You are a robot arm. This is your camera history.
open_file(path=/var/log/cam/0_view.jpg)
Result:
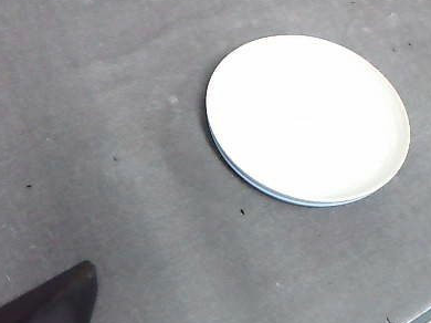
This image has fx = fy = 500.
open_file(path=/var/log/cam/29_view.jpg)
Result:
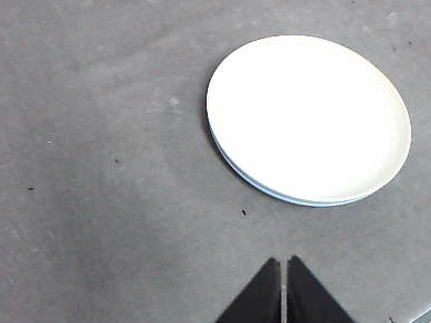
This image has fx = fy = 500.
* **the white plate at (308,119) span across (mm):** 208
